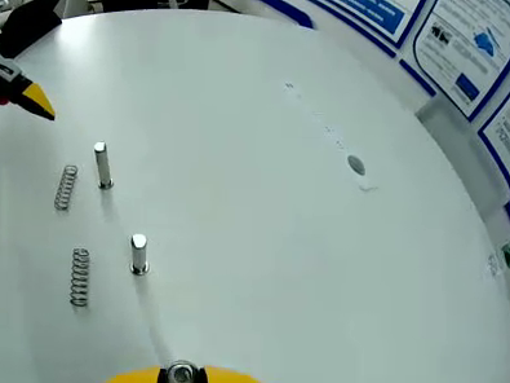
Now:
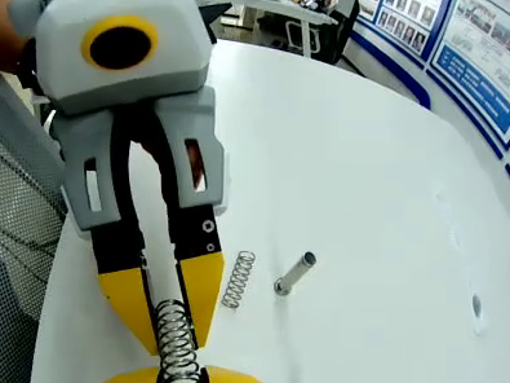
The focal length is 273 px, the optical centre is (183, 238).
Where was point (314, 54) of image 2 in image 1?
[182, 5]
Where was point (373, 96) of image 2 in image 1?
[218, 22]
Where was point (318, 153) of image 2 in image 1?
[142, 80]
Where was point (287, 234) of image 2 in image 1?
[110, 147]
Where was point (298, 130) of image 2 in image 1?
[125, 69]
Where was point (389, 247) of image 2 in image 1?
[220, 131]
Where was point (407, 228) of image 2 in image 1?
[244, 113]
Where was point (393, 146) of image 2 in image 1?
[231, 56]
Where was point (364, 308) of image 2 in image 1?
[196, 182]
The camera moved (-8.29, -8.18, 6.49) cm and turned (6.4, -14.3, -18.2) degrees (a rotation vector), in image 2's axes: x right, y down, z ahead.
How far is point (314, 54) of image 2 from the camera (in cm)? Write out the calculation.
In image 1: (182, 5)
Lens distortion: too large to triangulate
Estimated depth ≈ 171.4 cm
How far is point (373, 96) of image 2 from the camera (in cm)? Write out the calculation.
In image 1: (218, 22)
Lens distortion: too large to triangulate
Estimated depth ≈ 50.8 cm
